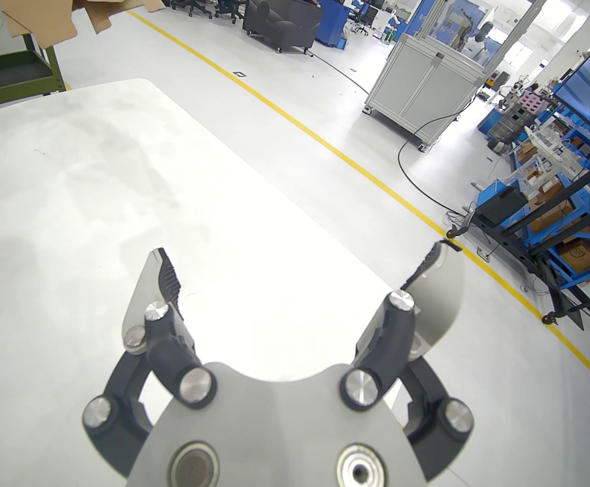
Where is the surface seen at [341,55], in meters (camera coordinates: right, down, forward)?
(1.236, -3.701, 4.323)

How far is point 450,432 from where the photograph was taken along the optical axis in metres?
0.06

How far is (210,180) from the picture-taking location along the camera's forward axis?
49.4 cm

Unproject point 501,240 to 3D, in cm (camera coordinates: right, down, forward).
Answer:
(184.4, 4.2, 170.9)

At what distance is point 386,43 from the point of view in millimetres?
5681

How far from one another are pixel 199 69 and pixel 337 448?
2.91 meters

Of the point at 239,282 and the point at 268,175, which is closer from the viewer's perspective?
the point at 239,282

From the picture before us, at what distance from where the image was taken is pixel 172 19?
293.5cm

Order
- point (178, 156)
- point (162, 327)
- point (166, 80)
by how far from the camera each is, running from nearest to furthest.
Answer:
1. point (162, 327)
2. point (178, 156)
3. point (166, 80)

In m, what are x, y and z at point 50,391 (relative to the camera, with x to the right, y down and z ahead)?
(-0.282, 0.190, 0.248)

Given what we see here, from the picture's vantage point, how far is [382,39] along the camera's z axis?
568.8 cm

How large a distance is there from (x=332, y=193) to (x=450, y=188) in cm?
161.7

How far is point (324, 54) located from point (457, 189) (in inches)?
138.11

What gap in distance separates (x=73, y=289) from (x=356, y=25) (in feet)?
27.36

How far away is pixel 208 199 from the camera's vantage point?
0.46 m

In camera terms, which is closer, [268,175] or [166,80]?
[268,175]

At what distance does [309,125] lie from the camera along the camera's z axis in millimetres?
2148

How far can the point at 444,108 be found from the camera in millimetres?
2319

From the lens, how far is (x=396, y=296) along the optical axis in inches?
3.17

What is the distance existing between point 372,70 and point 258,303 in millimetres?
5519

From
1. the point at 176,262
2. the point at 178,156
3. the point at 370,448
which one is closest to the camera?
the point at 370,448

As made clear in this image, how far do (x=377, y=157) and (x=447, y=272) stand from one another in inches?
95.26

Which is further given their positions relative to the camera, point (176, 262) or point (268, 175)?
point (268, 175)
